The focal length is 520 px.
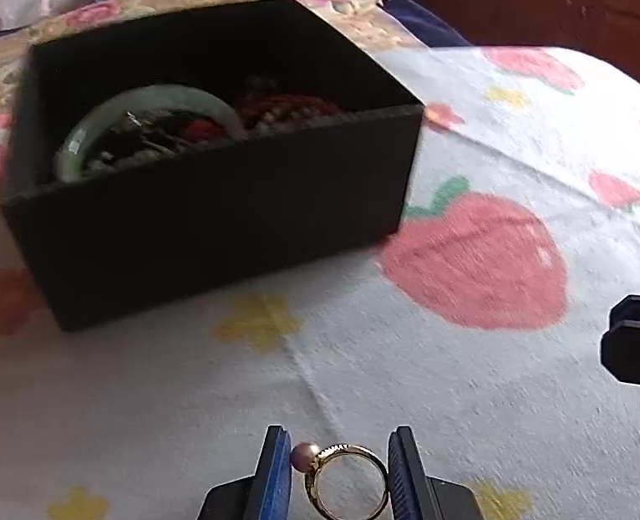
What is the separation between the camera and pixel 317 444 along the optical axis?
5.21 inches

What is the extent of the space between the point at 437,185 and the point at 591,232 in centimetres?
7.2

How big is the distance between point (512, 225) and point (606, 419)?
0.295 ft

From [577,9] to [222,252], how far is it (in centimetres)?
144.8

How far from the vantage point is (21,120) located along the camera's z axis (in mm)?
151

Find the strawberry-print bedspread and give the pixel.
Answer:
[93,413]

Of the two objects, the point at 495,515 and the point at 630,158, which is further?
the point at 630,158

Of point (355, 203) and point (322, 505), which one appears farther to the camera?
point (355, 203)

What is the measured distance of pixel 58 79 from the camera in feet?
0.652

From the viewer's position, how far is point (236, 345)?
0.154 meters

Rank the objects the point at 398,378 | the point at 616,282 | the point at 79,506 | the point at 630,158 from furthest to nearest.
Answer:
the point at 630,158
the point at 616,282
the point at 398,378
the point at 79,506

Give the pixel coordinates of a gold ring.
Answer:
(346, 485)

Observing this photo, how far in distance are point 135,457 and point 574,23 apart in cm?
151.5

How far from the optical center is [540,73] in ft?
1.058

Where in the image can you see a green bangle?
(109, 122)

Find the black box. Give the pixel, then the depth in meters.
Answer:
(206, 215), 0.145 meters

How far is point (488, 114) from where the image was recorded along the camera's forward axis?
268 millimetres

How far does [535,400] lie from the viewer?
5.71 inches

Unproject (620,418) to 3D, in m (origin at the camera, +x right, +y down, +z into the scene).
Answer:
(0.098, 0.049, 0.141)

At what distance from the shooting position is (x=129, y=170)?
0.123 metres

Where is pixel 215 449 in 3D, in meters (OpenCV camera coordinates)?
(-0.028, 0.050, 0.130)
